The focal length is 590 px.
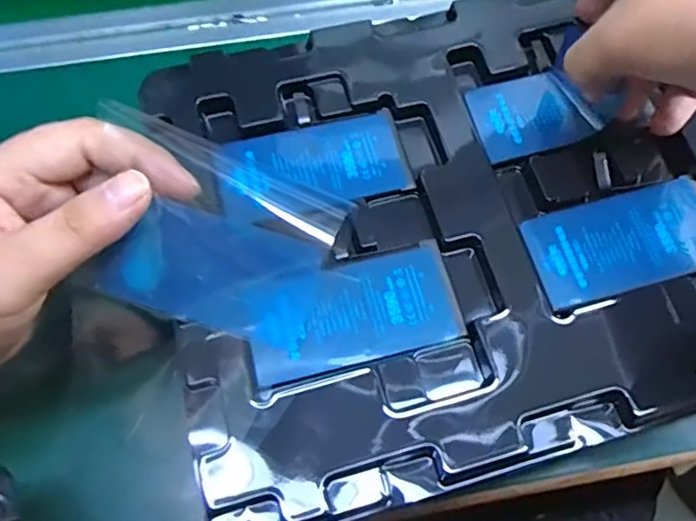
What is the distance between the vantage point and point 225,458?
0.742 feet

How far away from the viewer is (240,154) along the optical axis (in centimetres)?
27.4

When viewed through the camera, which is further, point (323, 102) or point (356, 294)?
point (323, 102)

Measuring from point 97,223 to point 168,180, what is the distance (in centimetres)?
3.1

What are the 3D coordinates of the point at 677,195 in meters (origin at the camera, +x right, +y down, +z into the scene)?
(0.149, -0.029, 0.256)

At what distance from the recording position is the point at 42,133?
0.222 m

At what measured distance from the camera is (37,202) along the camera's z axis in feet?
0.751

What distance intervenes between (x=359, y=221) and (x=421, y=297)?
0.044 meters

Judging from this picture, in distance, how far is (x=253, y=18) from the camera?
41.2cm

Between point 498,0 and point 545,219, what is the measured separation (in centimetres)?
12.5

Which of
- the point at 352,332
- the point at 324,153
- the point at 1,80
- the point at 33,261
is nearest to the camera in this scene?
the point at 33,261

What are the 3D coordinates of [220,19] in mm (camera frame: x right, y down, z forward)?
(-87, -166, 412)

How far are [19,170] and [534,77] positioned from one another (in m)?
0.229

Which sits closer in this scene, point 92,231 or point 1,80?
point 92,231

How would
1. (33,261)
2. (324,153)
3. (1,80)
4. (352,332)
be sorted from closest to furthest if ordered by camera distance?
(33,261) < (352,332) < (324,153) < (1,80)

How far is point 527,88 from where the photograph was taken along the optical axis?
0.936ft

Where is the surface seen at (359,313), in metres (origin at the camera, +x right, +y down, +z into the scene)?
(0.005, 0.022, 0.241)

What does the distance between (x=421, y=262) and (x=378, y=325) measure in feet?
0.111

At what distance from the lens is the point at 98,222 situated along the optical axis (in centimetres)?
21.3

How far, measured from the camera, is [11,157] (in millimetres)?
220

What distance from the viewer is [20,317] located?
0.218 metres

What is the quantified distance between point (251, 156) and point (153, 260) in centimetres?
6.6

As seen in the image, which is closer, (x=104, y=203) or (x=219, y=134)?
(x=104, y=203)
